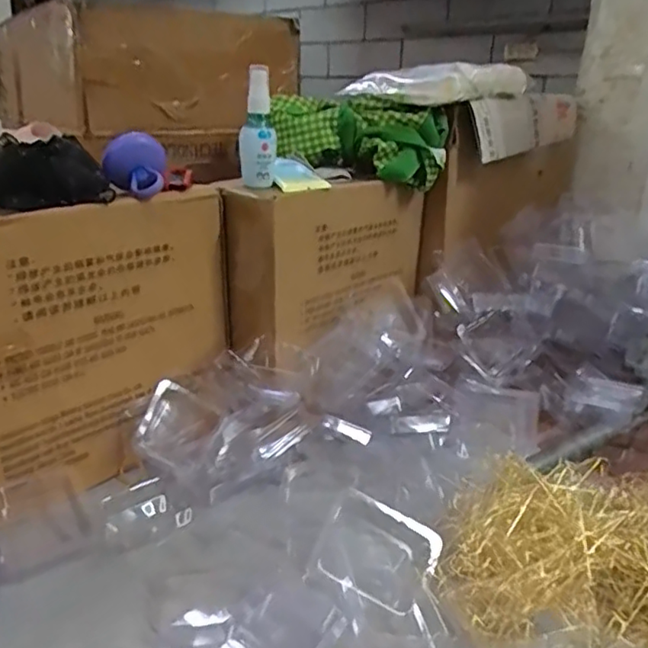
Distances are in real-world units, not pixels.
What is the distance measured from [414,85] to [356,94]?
8.4 centimetres

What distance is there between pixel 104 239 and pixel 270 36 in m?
0.474

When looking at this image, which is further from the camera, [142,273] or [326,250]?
[326,250]

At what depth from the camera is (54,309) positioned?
54.0 cm

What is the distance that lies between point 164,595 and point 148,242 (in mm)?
316

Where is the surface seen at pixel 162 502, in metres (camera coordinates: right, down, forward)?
(-0.159, 0.175, 0.599)

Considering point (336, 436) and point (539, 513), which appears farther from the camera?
point (336, 436)

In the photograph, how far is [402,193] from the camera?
77.3 cm

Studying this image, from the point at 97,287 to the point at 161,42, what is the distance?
38.8cm

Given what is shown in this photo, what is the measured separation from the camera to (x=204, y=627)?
1.449ft

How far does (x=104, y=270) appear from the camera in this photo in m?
0.561

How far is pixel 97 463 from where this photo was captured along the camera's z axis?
612 mm

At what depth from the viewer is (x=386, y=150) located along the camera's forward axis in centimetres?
72.5

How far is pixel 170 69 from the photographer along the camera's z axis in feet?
2.576

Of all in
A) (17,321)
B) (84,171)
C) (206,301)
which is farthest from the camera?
(206,301)

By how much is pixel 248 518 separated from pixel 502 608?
0.764 ft

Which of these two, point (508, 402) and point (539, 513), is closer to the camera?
point (539, 513)

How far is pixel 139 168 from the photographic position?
0.606 m

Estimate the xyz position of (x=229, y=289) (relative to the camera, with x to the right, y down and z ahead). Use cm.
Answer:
(-10.1, -3.7, 65.9)

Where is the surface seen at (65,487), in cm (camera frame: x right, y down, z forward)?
(-23.7, 15.0, 56.0)

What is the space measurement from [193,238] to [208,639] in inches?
14.54

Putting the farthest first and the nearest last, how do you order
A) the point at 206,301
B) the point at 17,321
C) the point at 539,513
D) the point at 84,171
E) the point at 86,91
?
the point at 86,91
the point at 206,301
the point at 84,171
the point at 17,321
the point at 539,513

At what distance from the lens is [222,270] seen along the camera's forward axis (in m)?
0.657
